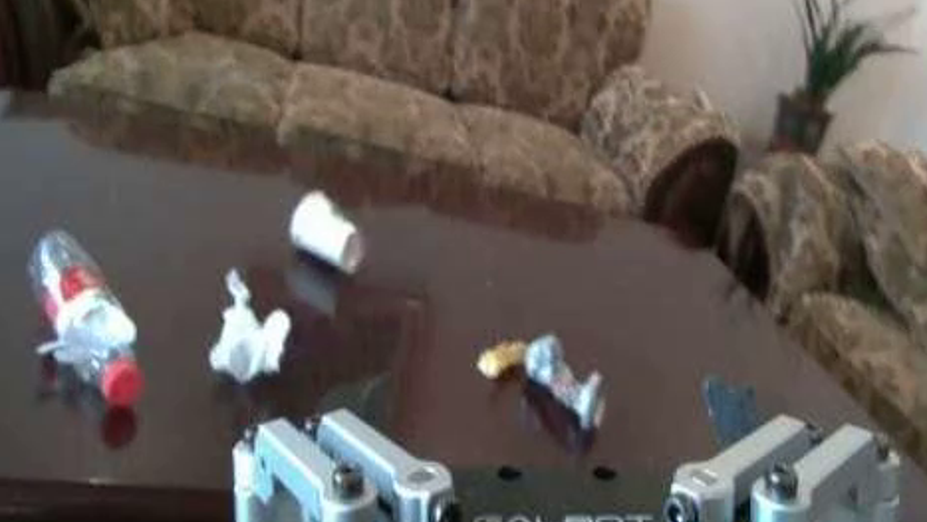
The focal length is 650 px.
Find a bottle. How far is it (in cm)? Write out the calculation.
Pixel: (94, 328)
Edges: (34, 253), (128, 405)
Size in pixels = √((128 - 34)² + (405 - 253)²) = 179 px
Actual size ≈ 19.3 cm
Distance = focal length · actual size / size in pixels = 650 · 19.3 / 179 = 70.1 cm
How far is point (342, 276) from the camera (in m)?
1.01
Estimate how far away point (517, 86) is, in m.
2.47
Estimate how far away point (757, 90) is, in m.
3.17
